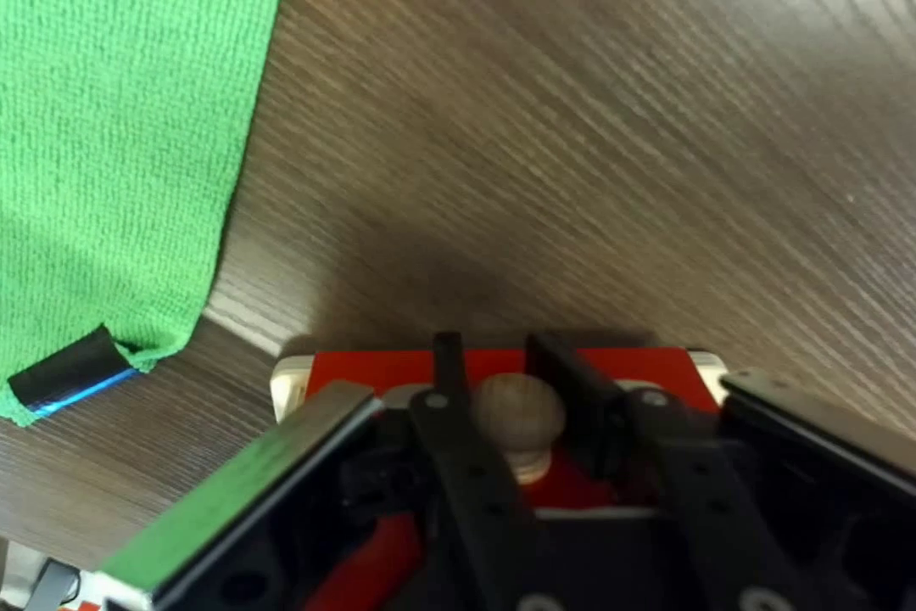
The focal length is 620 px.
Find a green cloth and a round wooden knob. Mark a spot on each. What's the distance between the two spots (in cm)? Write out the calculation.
Green cloth: at (55, 111), depth: about 17.4 cm
Round wooden knob: at (519, 412), depth: about 15.6 cm
Gap in the image plane: about 15.0 cm
Depth gap = 17.4 - 15.6 = 1.8 cm
Distance = sqrt(gap in the image plane^2 + depth gap^2) = sqrt(15.0^2 + 1.8^2) = 15.1 cm
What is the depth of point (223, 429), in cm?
24.0
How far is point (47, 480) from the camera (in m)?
0.262
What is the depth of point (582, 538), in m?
0.093
